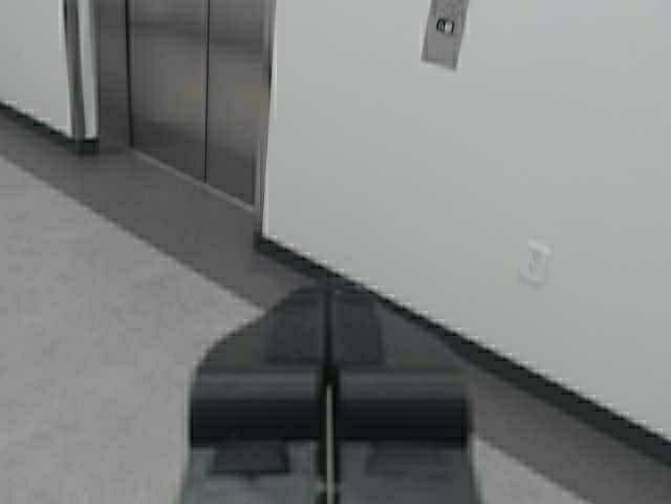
does the camera sit more than 2 m from the spot at pixel (30,30)

Yes

is the spot at pixel (9,53) behind the spot at pixel (561,84) depth-wise

Yes

Tell me the distance between the spot at pixel (468,27) and the spot at pixel (471,114).

0.22 m

The spot at pixel (468,27): more than 4 m from the lens or not?

No

the spot at pixel (486,319) or the spot at pixel (103,64) nearer to camera

The spot at pixel (486,319)

Along the viewing direction, how far away is the spot at pixel (471,114)?

1.84 m

